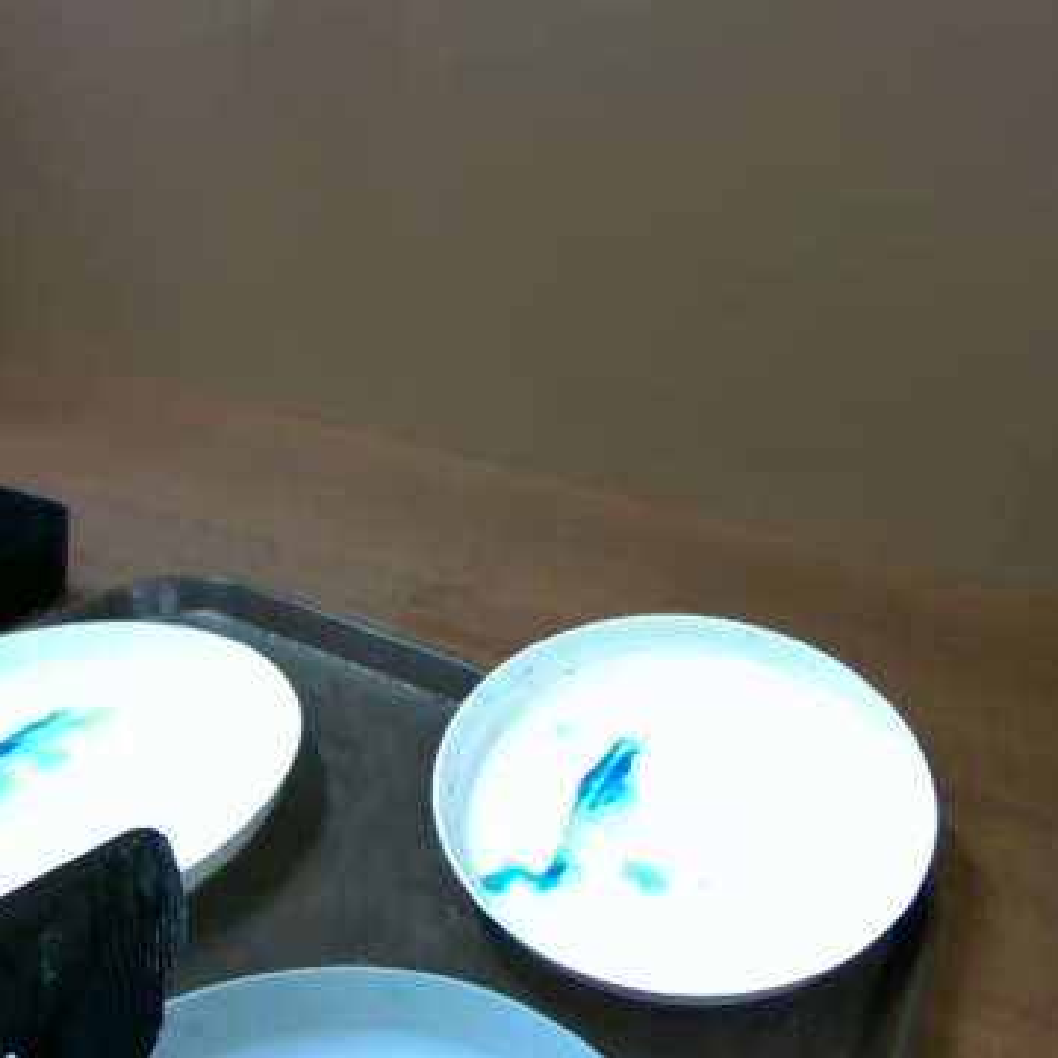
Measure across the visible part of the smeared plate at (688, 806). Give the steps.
True size ≈ 17.8 cm
Edge pixels: (434, 810), (935, 810)
Size in the image = 935 - 434 = 501 px
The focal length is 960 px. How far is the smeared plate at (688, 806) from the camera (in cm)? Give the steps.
Distance = focal length × true size / size in the image = 960 × 17.8 / 501 = 34.1 cm
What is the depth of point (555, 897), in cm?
32.6
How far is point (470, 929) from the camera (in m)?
0.32
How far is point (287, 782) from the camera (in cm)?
37.3
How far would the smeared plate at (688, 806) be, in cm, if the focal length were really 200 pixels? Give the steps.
Distance = focal length × true size / size in the image = 200 × 17.8 / 501 = 7.1 cm
